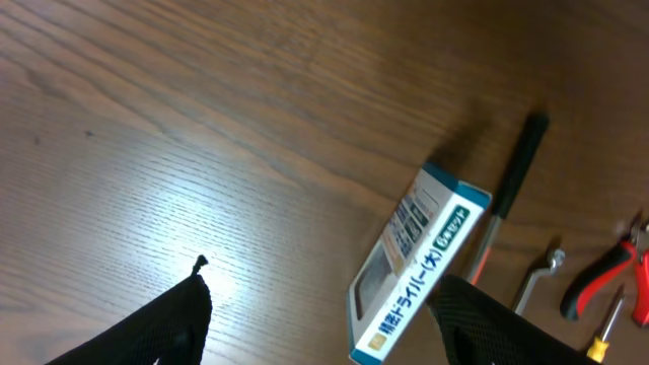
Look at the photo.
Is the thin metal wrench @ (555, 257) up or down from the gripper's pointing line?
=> Down
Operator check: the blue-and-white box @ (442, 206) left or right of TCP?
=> Right
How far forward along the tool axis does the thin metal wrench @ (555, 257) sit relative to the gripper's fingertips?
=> 14.9 centimeters
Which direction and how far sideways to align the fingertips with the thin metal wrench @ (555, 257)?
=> Right by 19.2 centimeters
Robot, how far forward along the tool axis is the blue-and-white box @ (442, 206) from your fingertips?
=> 9.3 centimeters
